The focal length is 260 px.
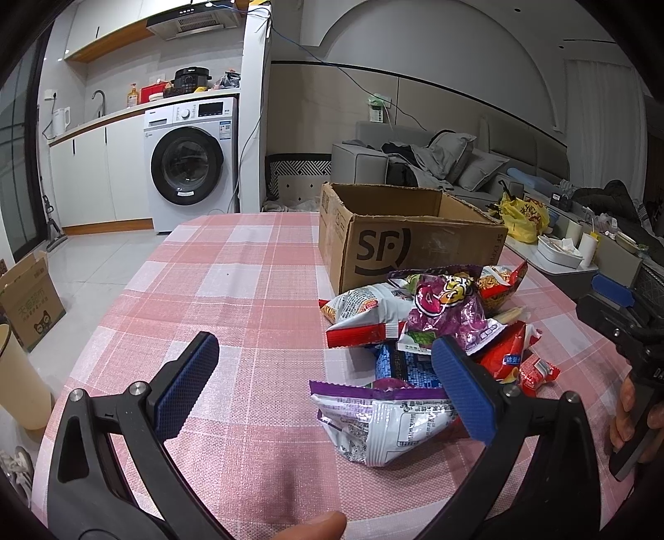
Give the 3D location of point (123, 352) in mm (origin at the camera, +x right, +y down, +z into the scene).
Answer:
(-225, 98, 205)

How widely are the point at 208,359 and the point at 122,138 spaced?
95.21 inches

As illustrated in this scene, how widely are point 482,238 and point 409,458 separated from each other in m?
0.263

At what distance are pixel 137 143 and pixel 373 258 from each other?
2.240m

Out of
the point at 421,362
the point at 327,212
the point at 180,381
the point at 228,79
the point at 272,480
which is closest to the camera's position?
the point at 180,381

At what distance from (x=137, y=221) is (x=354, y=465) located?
2.452 m

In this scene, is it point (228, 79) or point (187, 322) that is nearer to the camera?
point (187, 322)

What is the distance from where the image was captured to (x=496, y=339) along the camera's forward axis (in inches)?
6.56

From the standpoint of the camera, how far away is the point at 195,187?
1649mm

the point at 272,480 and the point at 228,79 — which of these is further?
the point at 228,79

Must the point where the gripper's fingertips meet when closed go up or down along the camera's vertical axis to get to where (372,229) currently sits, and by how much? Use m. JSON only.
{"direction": "up", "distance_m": 0.070}

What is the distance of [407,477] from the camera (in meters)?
0.132

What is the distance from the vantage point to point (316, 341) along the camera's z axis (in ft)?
0.847

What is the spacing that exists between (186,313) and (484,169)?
2649 mm

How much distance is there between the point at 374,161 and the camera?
1.470 m

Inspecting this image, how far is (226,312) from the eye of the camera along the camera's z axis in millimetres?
287

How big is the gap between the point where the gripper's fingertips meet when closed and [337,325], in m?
0.079

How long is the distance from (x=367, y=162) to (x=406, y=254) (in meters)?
1.357

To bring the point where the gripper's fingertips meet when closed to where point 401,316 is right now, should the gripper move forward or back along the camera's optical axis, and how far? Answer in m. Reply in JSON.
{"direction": "forward", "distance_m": 0.070}

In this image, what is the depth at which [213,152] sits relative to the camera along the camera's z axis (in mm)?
1544

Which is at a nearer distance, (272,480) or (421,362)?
(272,480)

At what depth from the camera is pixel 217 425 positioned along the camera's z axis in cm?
16.2

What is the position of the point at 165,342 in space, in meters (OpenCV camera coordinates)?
(-0.177, 0.086, 0.232)

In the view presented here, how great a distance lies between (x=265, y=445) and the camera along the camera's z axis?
0.154 meters

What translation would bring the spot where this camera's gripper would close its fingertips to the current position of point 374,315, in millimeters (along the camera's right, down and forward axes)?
(39, 7, 72)

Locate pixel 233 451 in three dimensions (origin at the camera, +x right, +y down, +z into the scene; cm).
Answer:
(-7.0, 14.0, 14.5)

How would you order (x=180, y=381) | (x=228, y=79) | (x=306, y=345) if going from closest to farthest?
(x=180, y=381)
(x=306, y=345)
(x=228, y=79)
